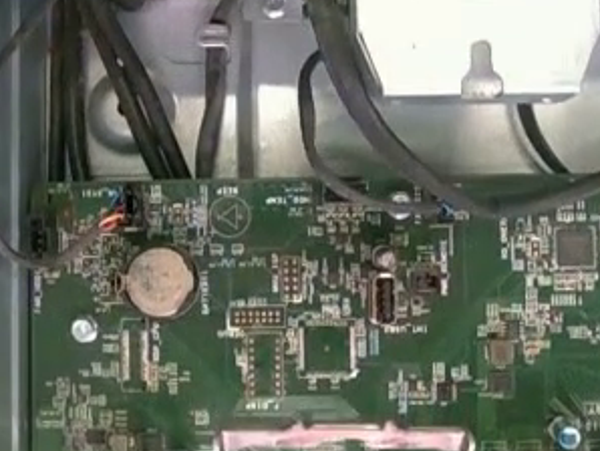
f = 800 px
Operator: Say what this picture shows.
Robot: A green circuit board is mounted inside a metal case, with dark cables running above and across its top edge.
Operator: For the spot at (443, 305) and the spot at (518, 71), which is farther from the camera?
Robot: The spot at (443, 305).
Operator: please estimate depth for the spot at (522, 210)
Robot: 0.226 m.
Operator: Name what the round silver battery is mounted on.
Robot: the green circuit board
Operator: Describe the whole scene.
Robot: A green circuit board with chips, connectors and a round silver coin battery fills the lower part of the view. Behind its top edge is a shiny metal chassis with several dark cables and a bright metal plate at the upper right. A pinkish, shiny part shows at the bottom edge.
